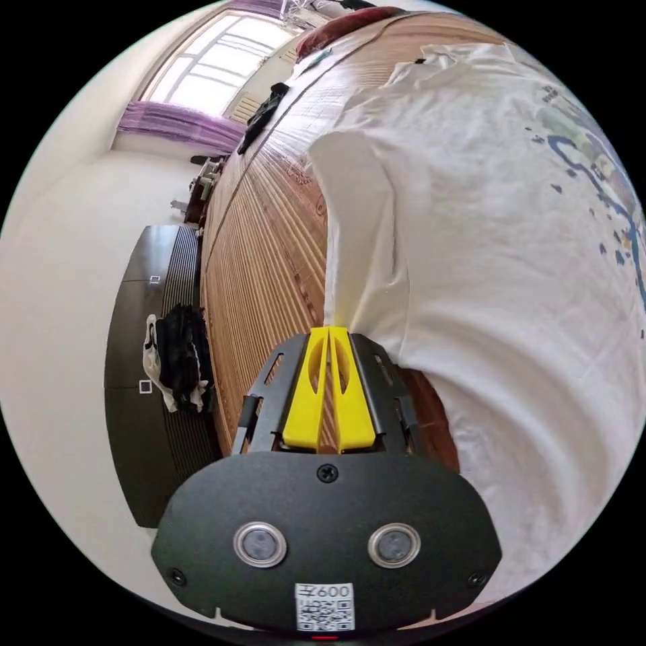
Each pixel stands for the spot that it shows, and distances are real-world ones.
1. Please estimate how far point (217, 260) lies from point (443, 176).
Just about 0.687m.
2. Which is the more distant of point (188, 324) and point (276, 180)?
It would be point (188, 324).
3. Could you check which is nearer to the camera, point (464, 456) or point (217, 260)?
Point (464, 456) is nearer.
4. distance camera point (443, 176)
About 0.103m.
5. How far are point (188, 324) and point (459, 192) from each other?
Close to 0.780m.
